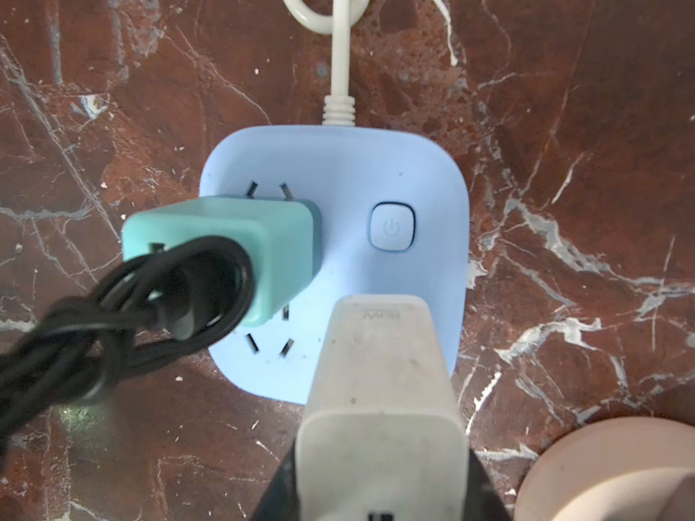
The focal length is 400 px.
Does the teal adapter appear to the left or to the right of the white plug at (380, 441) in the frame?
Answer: Left.
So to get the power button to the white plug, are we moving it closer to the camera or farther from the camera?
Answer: Closer.
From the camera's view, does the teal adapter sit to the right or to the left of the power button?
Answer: Left.
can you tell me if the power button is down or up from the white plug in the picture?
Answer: Up.
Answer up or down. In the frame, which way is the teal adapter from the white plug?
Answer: Up.
